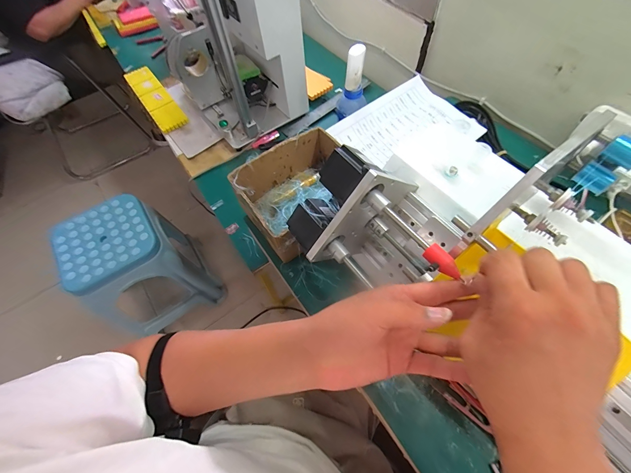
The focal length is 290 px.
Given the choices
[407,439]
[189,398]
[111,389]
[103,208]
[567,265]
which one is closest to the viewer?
[567,265]

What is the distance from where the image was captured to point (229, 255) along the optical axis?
126.7cm

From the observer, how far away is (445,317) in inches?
9.81

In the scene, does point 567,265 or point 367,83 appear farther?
point 367,83

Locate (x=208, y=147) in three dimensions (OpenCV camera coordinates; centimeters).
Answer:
(-28.9, -23.9, 77.5)

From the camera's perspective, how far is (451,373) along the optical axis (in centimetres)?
26.6

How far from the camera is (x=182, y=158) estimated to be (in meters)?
0.770

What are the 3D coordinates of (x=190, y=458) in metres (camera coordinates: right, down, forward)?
(-0.110, 0.195, 0.254)

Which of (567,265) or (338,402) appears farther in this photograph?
(338,402)

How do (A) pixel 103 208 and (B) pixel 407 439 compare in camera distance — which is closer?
(B) pixel 407 439

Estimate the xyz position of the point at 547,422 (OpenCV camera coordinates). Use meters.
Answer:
(0.159, 0.128, 0.197)

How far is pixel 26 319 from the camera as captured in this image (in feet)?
4.276

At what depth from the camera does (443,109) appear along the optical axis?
24.43 inches

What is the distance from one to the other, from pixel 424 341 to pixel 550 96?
0.571 meters

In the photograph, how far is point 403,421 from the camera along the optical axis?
38.1 centimetres

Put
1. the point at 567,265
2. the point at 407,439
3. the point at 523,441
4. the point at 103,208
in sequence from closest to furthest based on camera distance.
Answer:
1. the point at 523,441
2. the point at 567,265
3. the point at 407,439
4. the point at 103,208

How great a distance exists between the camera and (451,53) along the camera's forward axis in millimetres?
668

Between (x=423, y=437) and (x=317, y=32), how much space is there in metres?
1.136

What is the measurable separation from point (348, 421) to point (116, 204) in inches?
37.45

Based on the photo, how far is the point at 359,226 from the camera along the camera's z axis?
38.8 cm

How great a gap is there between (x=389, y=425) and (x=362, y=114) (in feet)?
1.856

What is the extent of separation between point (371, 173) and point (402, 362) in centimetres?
19.4

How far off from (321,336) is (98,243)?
3.036 feet
